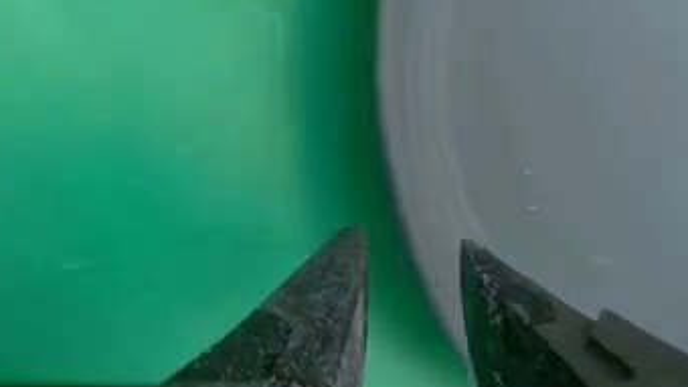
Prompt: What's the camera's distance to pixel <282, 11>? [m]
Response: 0.139

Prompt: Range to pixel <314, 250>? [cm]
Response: 14.5

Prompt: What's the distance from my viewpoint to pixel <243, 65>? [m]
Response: 0.137

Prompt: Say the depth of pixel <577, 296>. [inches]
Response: 6.7

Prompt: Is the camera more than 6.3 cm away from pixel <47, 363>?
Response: yes

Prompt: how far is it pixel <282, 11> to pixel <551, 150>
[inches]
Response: 2.9

